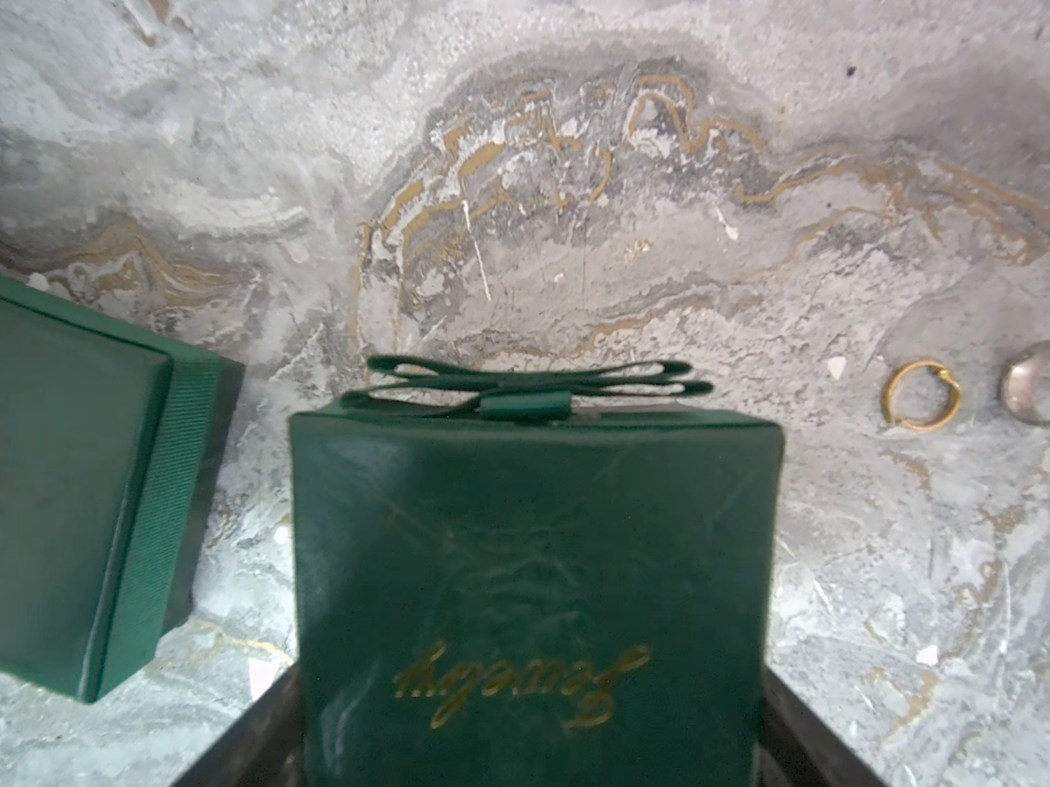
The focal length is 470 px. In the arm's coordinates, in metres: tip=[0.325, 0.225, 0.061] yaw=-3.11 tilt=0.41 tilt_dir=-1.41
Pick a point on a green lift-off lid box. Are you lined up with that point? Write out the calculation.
Green lift-off lid box: at (56, 417)
Going straight down, the gripper lands at: (542, 579)
Gap right in the image ≈ -0.113 m
Gap up in the image ≈ 0.048 m
Image right, in the arm's axes = (cos(yaw), sin(yaw)) = (cos(-3.11), sin(-3.11)) = (-1.000, -0.032)
Image up, in the arm's axes = (-sin(yaw), cos(yaw)) = (0.032, -1.000)
Move = gap right × image right + gap up × image up = -0.113 × (-1.000, -0.032) + 0.048 × (0.032, -1.000) = (0.115, -0.044) m
Target = tip + move = (0.325, 0.225) + (0.115, -0.044) = (0.440, 0.181) m
Distance to move = √(0.115² + (-0.044)²) = 0.123 m
Lined up (within 0.02 m)? 0.123 ≥ 0.02, so no
